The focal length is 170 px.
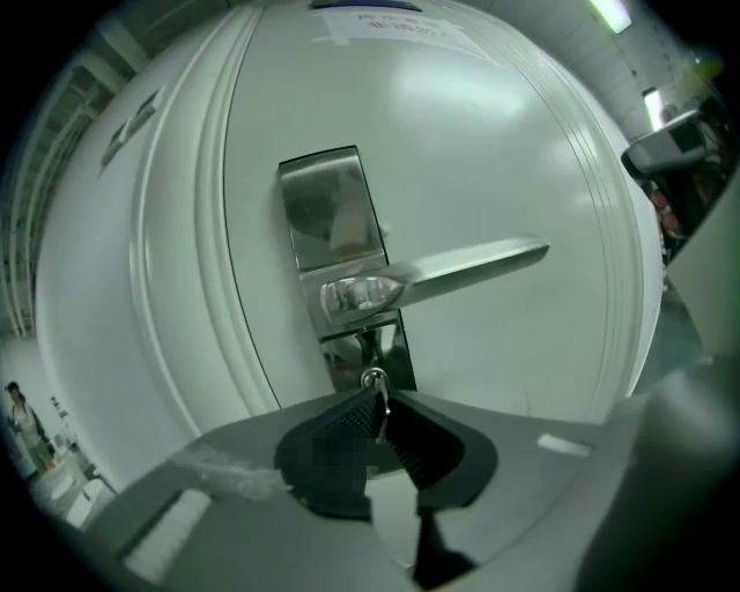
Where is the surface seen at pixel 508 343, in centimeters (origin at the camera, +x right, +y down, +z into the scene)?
(13.2, 4.5, 14.2)

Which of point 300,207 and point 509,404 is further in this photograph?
point 509,404

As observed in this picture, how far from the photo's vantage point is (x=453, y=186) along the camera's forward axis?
136 millimetres

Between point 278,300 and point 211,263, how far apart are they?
0.220 ft

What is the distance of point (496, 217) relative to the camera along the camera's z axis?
0.472ft

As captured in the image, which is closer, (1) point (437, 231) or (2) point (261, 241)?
(2) point (261, 241)

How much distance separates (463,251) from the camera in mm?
138

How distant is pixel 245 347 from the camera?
120 mm

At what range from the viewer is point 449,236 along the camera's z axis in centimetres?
14.0

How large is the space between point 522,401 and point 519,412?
16 mm

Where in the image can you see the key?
[376, 385]

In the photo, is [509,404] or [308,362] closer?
[308,362]

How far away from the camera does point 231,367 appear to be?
116mm

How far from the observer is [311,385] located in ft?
0.42

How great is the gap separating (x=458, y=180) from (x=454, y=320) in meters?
0.13

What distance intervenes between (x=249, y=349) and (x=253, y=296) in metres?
0.04

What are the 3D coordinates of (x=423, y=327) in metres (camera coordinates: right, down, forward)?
(0.042, 0.024, 0.138)

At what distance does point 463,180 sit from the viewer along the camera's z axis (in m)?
0.14
